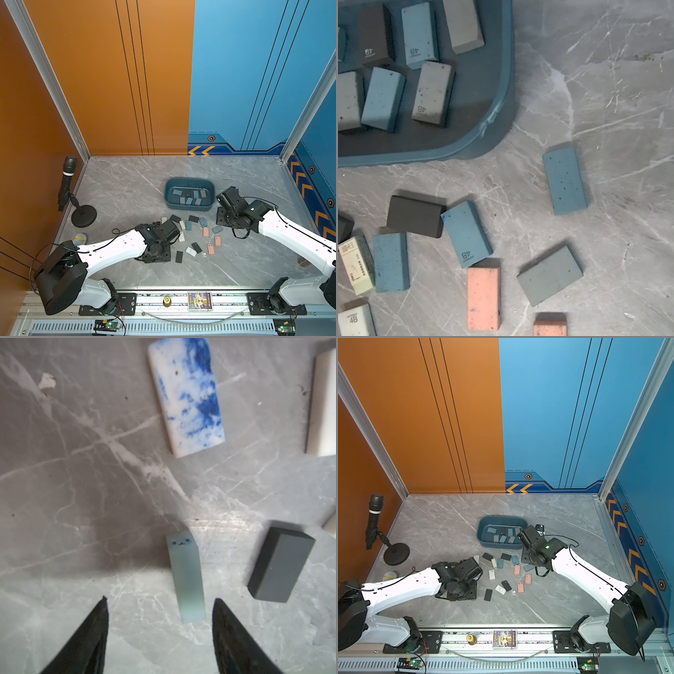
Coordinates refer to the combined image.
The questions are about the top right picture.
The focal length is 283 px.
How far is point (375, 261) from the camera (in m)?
0.230
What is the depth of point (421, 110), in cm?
22.5
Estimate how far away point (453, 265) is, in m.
0.231
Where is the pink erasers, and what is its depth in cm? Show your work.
Pixel: (482, 298)
Edges: (467, 299), (499, 299)
Span in the image = 499 - 467 = 32 px
Real span ≈ 2.5 cm
Depth = focal length · real span / span in the image = 283 · 2.5 / 32 = 22.1 cm
